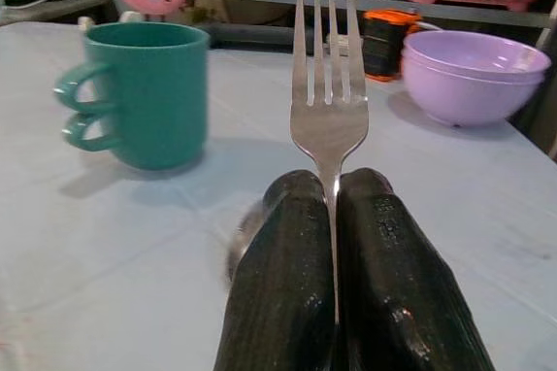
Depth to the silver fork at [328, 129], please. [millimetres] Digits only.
115

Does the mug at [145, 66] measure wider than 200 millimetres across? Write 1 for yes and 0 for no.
0

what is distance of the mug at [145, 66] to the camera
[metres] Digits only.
0.232

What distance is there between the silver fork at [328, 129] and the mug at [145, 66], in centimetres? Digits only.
16.2

